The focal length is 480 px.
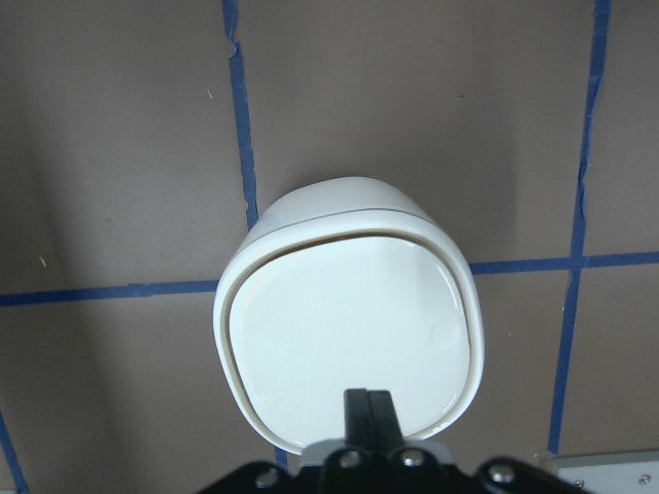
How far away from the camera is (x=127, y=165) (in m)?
0.335

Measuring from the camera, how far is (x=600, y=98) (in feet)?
1.071

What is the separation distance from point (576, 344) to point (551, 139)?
17.2cm

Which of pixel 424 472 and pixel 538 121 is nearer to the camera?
pixel 424 472

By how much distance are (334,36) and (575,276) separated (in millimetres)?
255

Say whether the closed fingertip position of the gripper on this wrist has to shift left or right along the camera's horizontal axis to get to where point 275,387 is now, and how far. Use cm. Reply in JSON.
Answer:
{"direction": "left", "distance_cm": 4.1}

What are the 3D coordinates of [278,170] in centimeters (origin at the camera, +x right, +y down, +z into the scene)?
(-4.1, -5.2, 33.8)

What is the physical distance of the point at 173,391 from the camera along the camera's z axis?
0.398m

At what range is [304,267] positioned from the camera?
21.5 centimetres

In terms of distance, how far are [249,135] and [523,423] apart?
13.16 inches

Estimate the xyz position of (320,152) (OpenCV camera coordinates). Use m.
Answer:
(-0.011, -0.064, 0.335)

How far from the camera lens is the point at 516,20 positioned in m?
0.309

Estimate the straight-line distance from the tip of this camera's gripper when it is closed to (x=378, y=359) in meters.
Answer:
0.072

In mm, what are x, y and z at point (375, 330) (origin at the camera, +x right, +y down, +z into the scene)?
(19, 41, 226)

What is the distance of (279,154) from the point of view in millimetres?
335

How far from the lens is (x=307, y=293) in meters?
0.219

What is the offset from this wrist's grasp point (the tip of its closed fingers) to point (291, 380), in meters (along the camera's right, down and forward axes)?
(-0.032, 0.007, 0.075)

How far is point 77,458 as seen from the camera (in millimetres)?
419

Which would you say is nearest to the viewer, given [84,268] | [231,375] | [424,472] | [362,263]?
[424,472]

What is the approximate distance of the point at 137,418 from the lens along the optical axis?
406 mm

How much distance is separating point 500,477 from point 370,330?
12.5 centimetres

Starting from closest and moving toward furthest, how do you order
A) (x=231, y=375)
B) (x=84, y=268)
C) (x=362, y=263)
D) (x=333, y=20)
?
(x=362, y=263) → (x=231, y=375) → (x=333, y=20) → (x=84, y=268)

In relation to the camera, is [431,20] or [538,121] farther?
[538,121]

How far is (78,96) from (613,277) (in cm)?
41.3

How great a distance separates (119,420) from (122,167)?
220 mm

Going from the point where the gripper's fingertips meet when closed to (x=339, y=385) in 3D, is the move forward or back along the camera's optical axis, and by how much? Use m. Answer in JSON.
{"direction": "forward", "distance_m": 0.076}

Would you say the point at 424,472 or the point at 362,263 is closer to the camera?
the point at 424,472
